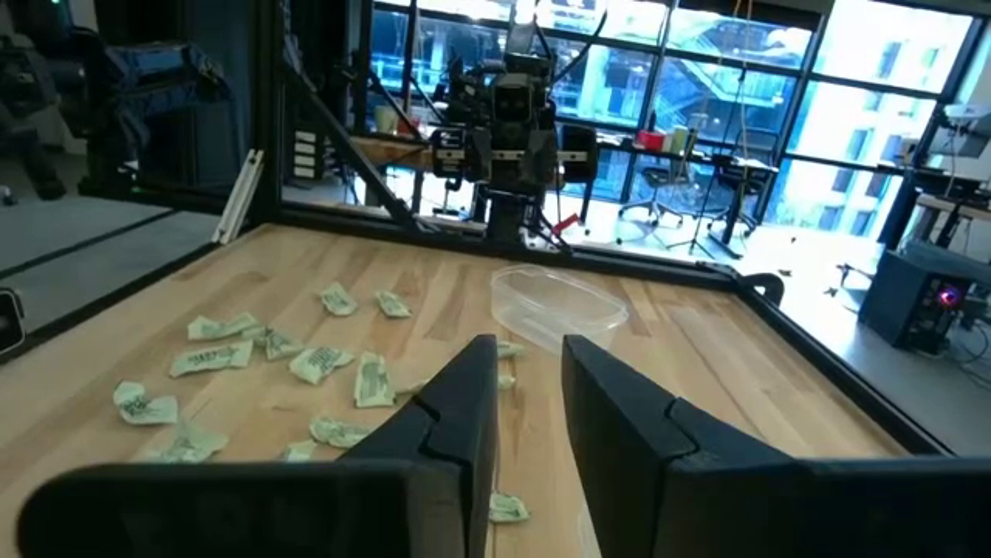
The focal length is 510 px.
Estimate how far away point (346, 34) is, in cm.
230.2
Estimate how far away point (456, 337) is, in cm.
50.5
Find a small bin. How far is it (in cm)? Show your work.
Location: (548, 304)
Edges: (493, 278), (610, 337)
Apparent size = sqrt((610 - 493)**2 + (337 - 278)**2) = 131 px
Actual size ~ 14.0 cm
Depth = focal length * actual size / apparent size = 510 * 14.0 / 131 = 54.5 cm
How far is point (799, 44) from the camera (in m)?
3.694
